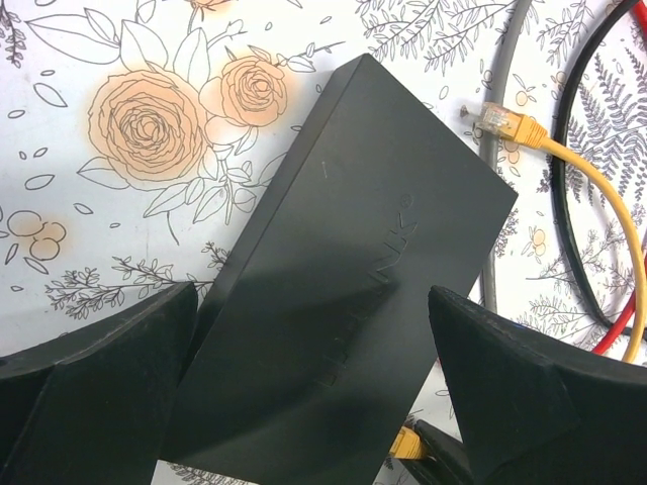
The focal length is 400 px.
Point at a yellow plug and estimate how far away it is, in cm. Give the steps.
Pixel: (407, 447)
Opposite edges: (405, 459), (417, 435)
Size in pixels = √((417 − 405)² + (459 − 435)²) = 27 px
Real size ≈ 1.3 cm
Depth = focal length × real size / size in pixels = 400 × 1.3 / 27 = 19.3 cm
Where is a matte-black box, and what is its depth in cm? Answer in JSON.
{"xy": [380, 209], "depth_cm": 15.4}
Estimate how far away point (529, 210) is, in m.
0.224
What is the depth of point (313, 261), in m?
0.145
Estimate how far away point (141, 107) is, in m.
0.137
